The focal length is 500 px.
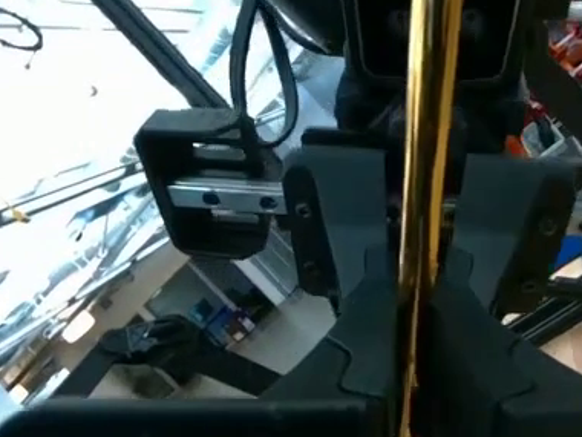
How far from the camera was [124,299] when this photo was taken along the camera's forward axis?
16.793ft

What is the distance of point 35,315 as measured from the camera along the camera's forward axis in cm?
491.9

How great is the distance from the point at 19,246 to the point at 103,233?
73.4cm

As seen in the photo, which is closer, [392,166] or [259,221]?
[392,166]

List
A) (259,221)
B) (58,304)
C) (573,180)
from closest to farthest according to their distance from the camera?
(573,180) → (259,221) → (58,304)

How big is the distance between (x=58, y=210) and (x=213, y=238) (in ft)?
15.76

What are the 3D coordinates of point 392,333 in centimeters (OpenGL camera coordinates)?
(1.6, -1.8, -7.5)

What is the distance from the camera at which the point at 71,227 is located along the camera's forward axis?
15.985ft

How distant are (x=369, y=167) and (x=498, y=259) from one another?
46 mm

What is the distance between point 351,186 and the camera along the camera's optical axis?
14.6cm

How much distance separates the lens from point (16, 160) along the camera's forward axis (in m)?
3.71

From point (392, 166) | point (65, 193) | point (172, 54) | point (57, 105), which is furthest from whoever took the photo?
point (65, 193)

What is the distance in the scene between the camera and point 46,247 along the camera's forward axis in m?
4.80

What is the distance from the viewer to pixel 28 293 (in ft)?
15.92

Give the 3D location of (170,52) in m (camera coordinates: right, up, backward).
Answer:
(-0.164, 0.231, -0.712)

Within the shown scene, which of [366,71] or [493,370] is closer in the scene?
[493,370]

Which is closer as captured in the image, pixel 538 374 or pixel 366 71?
pixel 538 374

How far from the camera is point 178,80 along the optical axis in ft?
2.35

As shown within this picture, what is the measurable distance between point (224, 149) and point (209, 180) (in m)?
0.01

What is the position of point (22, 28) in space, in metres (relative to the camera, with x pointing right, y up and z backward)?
(-1.531, 1.096, -3.039)

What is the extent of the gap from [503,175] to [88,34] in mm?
3810

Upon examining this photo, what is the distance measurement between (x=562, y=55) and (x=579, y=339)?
1788 mm

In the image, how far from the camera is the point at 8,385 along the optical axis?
191.80 inches
